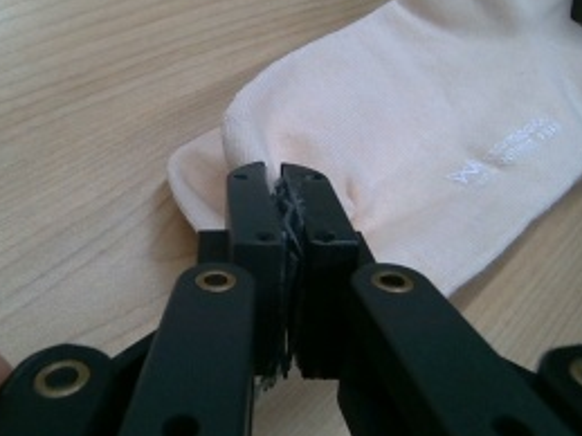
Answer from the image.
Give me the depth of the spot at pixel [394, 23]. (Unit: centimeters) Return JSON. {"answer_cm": 17}
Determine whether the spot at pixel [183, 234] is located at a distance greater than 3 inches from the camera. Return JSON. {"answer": true}
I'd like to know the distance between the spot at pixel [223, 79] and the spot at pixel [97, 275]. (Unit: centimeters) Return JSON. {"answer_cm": 8}
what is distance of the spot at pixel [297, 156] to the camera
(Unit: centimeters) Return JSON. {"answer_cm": 12}
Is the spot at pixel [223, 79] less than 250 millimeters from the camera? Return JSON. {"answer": true}
